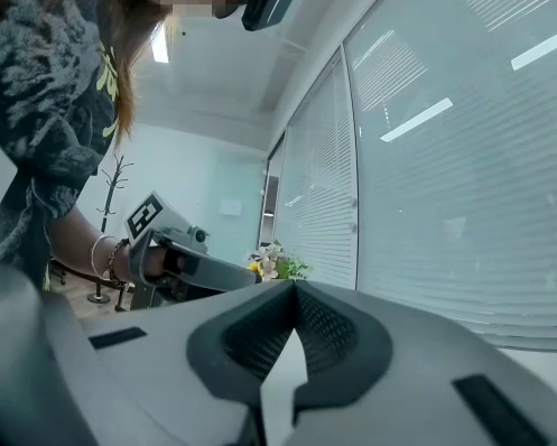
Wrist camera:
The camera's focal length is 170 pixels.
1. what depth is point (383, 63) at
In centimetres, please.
Around 45.0 cm.
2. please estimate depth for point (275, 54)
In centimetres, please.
Around 170.1 cm.
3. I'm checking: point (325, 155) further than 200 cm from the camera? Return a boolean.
False
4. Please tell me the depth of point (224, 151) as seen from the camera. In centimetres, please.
Around 253.1 cm.
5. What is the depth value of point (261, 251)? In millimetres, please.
Around 596 mm.
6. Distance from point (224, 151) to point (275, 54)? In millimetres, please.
Around 1679 mm.
